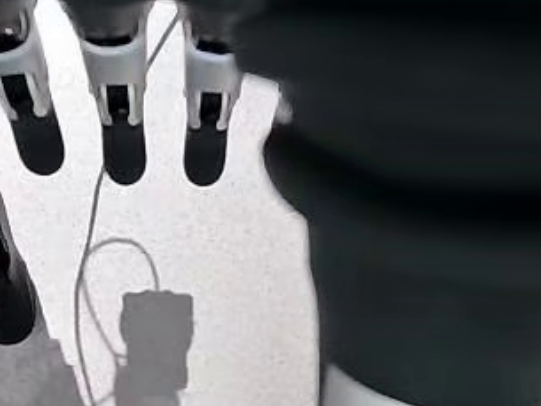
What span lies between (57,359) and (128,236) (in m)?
0.18

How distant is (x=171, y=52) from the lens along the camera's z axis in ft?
2.11

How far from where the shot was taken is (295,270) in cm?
70.6

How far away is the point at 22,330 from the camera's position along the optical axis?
1.928 ft

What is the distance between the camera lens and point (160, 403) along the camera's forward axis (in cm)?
65.3

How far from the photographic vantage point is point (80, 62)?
607mm

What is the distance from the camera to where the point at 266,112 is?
68.2 cm

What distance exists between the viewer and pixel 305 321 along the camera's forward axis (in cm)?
71.5

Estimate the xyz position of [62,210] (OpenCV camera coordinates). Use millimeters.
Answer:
(-237, 3, 605)

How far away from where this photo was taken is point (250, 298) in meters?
0.69

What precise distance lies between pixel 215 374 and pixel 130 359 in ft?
0.38

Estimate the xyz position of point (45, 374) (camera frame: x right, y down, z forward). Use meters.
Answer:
(-0.273, 0.205, 0.606)

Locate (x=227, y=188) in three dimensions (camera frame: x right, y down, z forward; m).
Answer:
(-0.052, -0.017, 0.671)

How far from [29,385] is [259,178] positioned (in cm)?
38.1

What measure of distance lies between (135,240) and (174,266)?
0.191ft

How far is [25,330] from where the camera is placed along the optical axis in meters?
0.59
